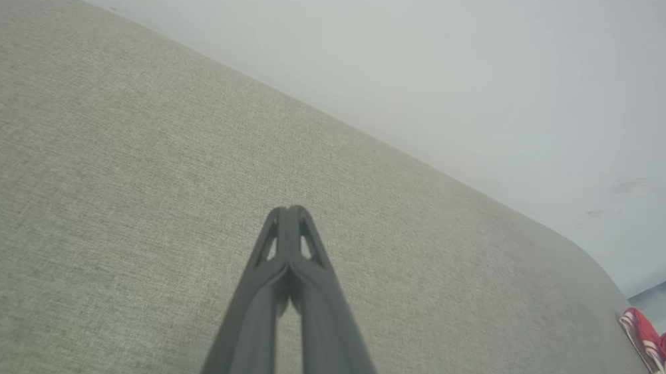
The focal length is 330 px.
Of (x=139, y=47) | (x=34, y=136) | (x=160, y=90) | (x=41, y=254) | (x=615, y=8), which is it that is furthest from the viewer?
(x=615, y=8)

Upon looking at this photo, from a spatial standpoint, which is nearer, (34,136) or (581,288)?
(34,136)

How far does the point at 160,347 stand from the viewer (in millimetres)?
154

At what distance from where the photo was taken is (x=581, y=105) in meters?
0.652

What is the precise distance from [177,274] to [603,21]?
2.377 ft

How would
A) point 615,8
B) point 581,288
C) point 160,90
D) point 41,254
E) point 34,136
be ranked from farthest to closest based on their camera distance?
point 615,8, point 581,288, point 160,90, point 34,136, point 41,254

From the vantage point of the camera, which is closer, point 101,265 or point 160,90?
point 101,265

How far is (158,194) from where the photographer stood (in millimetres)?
210

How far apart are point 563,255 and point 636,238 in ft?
1.907

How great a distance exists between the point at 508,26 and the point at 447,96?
0.463ft

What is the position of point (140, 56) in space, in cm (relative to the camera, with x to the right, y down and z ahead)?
(-19.8, -13.4, 31.8)

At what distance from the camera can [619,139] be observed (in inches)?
27.63

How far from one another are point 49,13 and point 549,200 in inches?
38.13

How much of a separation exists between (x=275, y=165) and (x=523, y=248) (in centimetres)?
36.7

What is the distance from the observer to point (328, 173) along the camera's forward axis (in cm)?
33.1

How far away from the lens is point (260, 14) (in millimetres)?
524

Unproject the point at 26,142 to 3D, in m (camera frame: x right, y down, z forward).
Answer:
(-0.192, -0.028, 0.184)

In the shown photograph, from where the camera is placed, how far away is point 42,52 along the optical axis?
24.7 centimetres

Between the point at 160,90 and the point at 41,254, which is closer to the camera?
the point at 41,254

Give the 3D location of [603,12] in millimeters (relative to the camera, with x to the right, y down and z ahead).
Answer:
(435, -282, 544)

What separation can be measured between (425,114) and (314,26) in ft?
0.876

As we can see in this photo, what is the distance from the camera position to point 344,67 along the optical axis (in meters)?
0.586

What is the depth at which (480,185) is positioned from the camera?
0.772 metres
